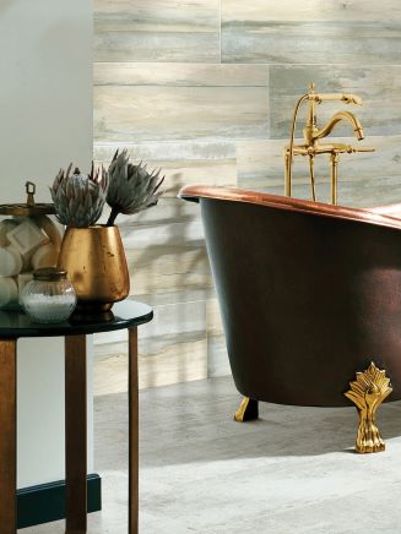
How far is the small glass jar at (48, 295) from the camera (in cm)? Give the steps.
Edges: (19, 295), (76, 295)
Physical size: about 10.9 cm
Size in pixels = 76 - 19 = 57 px
Focal length: about 1870 px
Distance from the camera = focal length * physical size / size in pixels = 1870 * 10.9 / 57 = 357.6 cm
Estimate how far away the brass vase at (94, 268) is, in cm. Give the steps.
Edges: (96, 224), (96, 312)
Physical size: about 17.7 cm
Size in pixels = 312 - 224 = 88 px
Distance from the camera = focal length * physical size / size in pixels = 1870 * 17.7 / 88 = 376.1 cm
